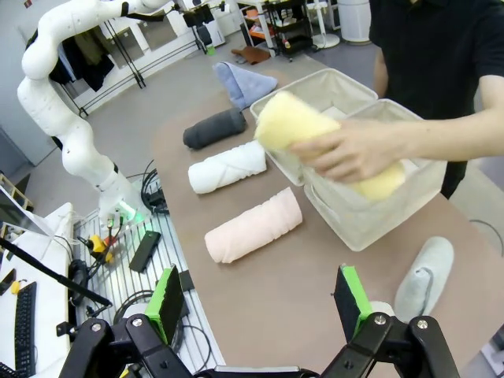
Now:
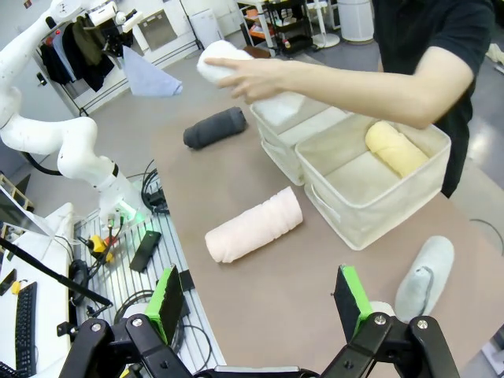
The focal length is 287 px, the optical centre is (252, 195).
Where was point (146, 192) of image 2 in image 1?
[146, 192]
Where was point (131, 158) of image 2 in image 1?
[130, 158]
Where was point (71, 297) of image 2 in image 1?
[70, 297]
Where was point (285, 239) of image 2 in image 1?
[285, 240]
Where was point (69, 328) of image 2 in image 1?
[69, 328]
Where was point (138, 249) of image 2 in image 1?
[137, 249]
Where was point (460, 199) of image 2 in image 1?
[459, 199]
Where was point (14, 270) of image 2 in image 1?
[14, 270]
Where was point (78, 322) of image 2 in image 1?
[77, 322]
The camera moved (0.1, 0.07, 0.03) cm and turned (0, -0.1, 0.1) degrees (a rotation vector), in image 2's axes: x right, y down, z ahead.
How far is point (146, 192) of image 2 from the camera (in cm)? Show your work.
In image 1: (146, 192)
Lens distortion: too large to triangulate
Estimated depth ≈ 105.2 cm
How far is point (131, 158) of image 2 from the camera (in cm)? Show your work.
In image 1: (130, 158)
Lens distortion: too large to triangulate
Estimated depth ≈ 263.0 cm
